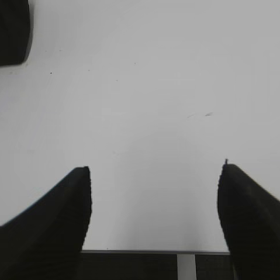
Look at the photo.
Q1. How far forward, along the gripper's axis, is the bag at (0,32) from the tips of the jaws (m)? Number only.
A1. 0.297

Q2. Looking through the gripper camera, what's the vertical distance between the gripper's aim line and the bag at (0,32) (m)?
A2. 0.033 up

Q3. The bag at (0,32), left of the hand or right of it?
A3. left

